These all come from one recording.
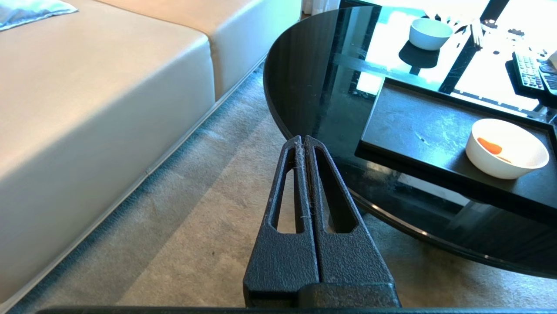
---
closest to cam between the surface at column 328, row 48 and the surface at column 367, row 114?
surface at column 367, row 114
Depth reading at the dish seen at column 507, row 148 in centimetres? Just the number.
53.4
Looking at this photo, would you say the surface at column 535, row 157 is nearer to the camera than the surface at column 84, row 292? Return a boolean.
True
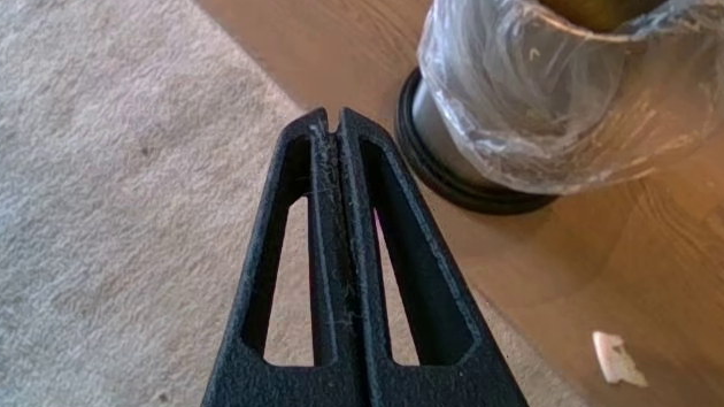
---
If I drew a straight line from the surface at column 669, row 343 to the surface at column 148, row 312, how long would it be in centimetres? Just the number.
56.1
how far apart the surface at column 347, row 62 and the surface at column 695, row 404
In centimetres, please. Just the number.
55.0
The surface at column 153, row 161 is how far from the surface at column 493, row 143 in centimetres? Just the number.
38.6
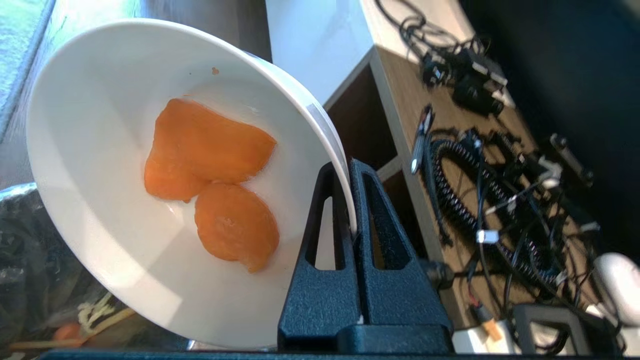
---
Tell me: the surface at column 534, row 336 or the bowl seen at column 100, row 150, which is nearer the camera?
bowl seen at column 100, row 150
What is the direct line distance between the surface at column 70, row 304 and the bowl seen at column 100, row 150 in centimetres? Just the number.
28.6
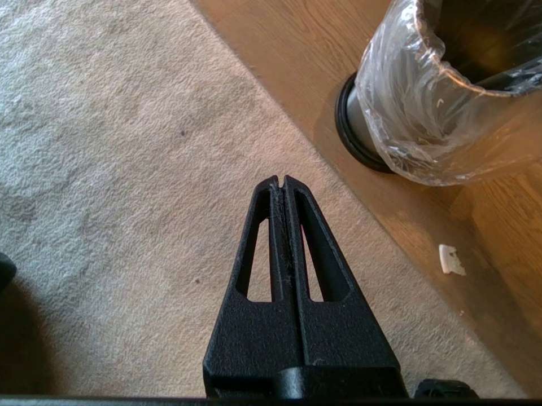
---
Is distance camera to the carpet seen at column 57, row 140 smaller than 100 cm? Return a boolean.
True
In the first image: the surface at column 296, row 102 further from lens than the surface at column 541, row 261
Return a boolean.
True
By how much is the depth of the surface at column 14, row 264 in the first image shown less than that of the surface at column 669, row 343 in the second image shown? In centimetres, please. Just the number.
29.2
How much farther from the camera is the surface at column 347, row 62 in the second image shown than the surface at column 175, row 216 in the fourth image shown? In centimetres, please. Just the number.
28.9
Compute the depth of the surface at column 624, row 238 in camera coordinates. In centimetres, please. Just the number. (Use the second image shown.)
91.2
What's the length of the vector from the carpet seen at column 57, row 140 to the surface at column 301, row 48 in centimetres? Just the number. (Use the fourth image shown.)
52.5
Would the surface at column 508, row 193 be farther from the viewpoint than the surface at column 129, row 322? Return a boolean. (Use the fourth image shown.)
True
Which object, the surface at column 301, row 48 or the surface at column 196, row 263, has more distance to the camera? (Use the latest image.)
surface at column 301, row 48
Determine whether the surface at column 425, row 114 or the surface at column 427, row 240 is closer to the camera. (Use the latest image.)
surface at column 425, row 114
